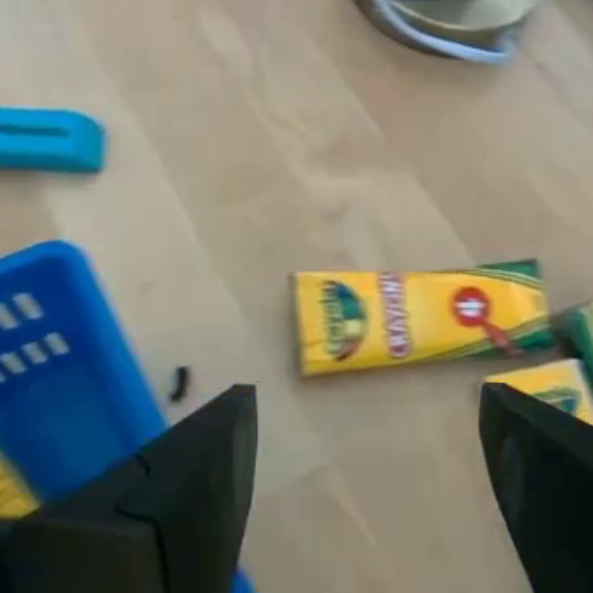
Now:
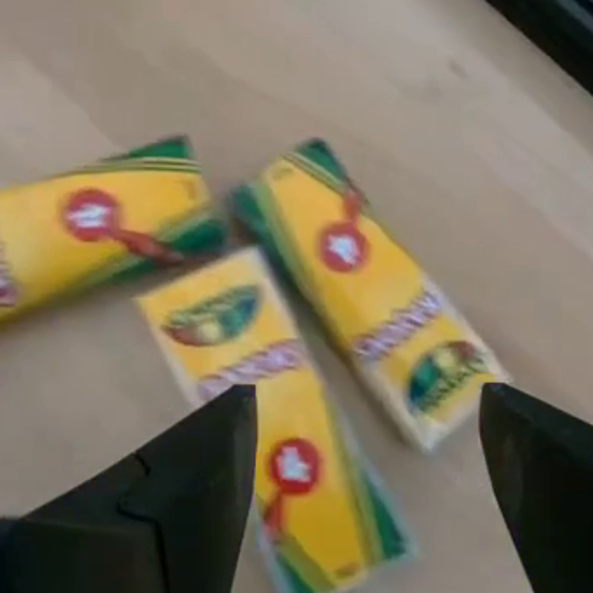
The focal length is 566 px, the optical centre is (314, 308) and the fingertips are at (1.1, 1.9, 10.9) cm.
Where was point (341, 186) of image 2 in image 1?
out of view
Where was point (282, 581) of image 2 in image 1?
out of view
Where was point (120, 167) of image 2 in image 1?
[494, 275]
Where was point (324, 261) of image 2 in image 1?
out of view
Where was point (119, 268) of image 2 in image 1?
[475, 350]
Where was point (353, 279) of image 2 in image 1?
out of view
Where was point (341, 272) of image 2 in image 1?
out of view
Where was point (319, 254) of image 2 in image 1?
out of view
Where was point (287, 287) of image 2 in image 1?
out of view
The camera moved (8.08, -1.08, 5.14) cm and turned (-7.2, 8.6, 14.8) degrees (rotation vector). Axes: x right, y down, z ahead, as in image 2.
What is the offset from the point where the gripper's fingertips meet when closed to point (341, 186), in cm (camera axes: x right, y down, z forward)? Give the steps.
Same point in image 1: out of view, so can't triangulate
Estimated depth ≈ 16.9 cm
Right of the camera = (x − centre x) × depth / focal length = (341 − 314) × 16.9 / 566 = 0.8 cm
Down from the camera = (y − centre y) × depth / focal length = (186 − 308) × 16.9 / 566 = -3.6 cm
Offset = (right, down, depth) − fingertips = (0.8, -3.6, 16.9) − (1.1, 1.9, 10.9) = (-0.3, -5.5, 6.0) cm
If I closed now, would that point be between the fingertips? no
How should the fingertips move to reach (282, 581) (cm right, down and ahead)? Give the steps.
Same point in image 1: out of view, so can't triangulate
Estimated depth ≈ 14.2 cm
Right of the camera = (x − centre x) × depth / focal length = (282 − 314) × 14.2 / 566 = -0.8 cm
Down from the camera = (y − centre y) × depth / focal length = (581 − 308) × 14.2 / 566 = 6.8 cm
Offset = (right, down, depth) − fingertips = (-0.8, 6.8, 14.2) − (1.1, 1.9, 10.9) = (-1.9, 4.9, 3.3) cm
If I closed now, would that point be between the fingertips? no
